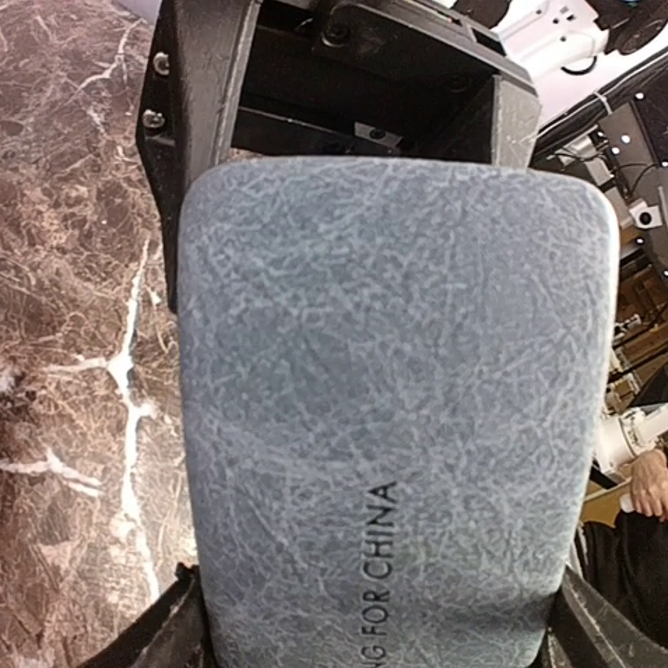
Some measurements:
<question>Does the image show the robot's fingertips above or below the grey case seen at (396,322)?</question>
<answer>In the image, the robot's fingertips are below the grey case seen at (396,322).</answer>
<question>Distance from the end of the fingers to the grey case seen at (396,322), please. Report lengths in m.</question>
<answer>Right now, the grey case seen at (396,322) is 0.062 meters from the gripper tips.</answer>
